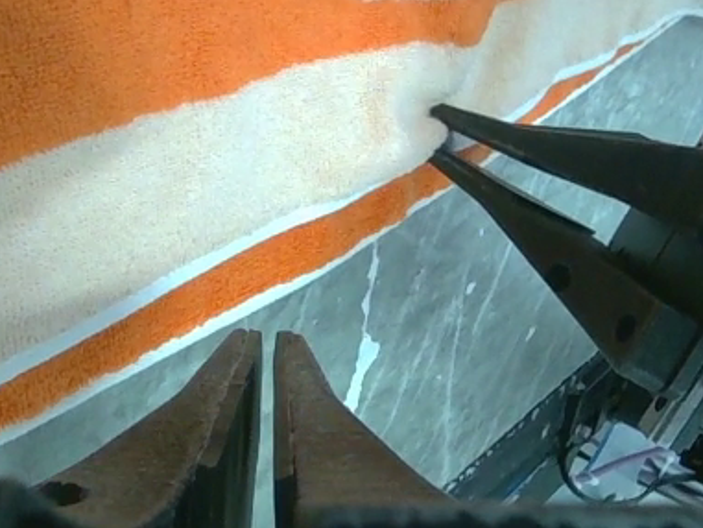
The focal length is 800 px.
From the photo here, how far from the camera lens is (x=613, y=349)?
8.33 inches

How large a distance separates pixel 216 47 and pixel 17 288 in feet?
0.237

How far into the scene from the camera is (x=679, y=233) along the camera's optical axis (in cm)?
20.9

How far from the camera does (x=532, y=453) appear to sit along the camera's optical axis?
565 mm

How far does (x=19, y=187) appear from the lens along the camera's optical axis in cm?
15.8

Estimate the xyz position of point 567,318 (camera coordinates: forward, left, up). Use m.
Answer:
(0.521, -0.137, -0.035)

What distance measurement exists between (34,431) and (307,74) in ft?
0.386

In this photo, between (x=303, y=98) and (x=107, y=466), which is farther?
(x=303, y=98)

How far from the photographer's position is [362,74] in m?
0.238

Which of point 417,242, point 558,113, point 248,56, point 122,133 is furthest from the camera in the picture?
point 558,113

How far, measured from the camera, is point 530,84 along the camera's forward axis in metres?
0.329

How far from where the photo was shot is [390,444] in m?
0.376

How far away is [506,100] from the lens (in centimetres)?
31.7

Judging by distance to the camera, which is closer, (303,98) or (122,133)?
(122,133)

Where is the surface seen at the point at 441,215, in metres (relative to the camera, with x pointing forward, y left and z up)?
(0.332, -0.037, 0.020)

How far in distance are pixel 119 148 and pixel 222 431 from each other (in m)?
0.100

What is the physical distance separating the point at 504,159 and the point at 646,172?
0.334ft

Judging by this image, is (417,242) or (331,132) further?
(417,242)

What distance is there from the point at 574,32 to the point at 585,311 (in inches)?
6.65

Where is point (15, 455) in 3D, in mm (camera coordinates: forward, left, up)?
(194, 84, -48)

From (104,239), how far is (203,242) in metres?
0.034

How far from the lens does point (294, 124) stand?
0.725 ft

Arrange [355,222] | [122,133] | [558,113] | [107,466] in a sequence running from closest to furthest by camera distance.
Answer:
[107,466], [122,133], [355,222], [558,113]
